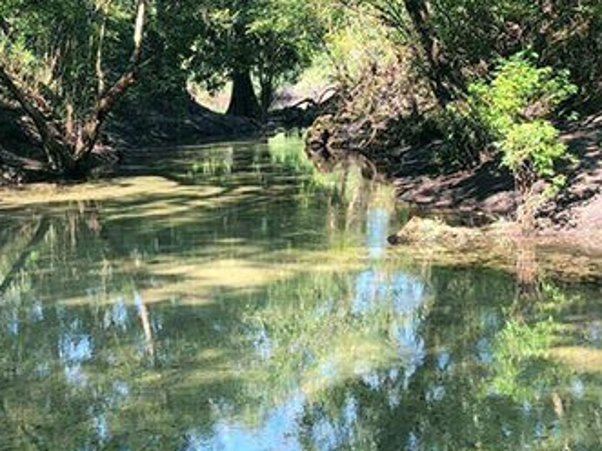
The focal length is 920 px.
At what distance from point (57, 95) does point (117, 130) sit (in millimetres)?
10360

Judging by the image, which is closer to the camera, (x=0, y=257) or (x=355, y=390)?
(x=355, y=390)

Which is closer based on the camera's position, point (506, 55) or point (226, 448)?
point (226, 448)

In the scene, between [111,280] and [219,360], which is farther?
[111,280]

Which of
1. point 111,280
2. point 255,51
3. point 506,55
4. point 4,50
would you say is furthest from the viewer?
point 255,51

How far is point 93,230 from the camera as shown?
12590 mm

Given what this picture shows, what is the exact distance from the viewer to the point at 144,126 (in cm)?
3367

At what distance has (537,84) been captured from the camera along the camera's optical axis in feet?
39.4

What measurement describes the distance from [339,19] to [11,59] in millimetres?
7496

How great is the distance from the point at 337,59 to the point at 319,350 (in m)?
19.2

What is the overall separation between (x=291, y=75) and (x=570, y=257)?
47572 mm

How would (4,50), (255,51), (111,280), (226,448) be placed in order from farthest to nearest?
1. (255,51)
2. (4,50)
3. (111,280)
4. (226,448)

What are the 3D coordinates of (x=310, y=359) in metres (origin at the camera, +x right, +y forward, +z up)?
(0.06, 6.42, -0.92)

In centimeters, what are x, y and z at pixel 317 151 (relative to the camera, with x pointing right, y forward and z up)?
(46, 2830, 223)

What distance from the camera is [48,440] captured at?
188 inches

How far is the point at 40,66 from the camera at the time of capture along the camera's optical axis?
21.0 m

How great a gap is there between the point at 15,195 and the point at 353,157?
456 inches

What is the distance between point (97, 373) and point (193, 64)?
3167 centimetres

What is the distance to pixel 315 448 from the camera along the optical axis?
191 inches

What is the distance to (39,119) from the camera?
17.8 metres

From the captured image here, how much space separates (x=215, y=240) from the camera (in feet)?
37.9

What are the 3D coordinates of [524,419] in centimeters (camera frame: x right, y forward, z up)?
(121, 525, -106)

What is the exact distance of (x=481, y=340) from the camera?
6.89 metres
